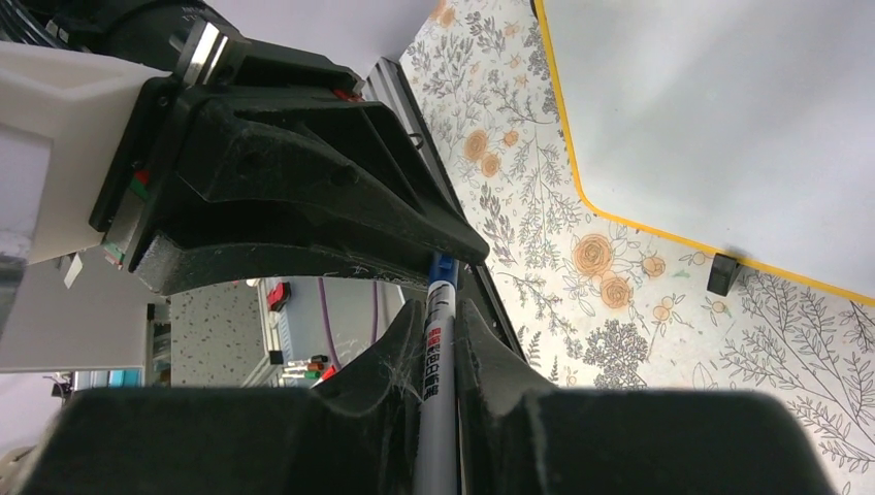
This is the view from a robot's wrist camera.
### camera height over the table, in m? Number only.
0.375

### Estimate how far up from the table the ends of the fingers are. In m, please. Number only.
0.274

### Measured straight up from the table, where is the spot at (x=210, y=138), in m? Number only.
0.349

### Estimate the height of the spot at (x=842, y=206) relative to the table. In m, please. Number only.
0.073

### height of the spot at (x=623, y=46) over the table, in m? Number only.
0.138

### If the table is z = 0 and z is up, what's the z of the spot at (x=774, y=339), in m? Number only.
0.000

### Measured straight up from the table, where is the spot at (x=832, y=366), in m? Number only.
0.000

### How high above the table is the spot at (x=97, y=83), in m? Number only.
0.372

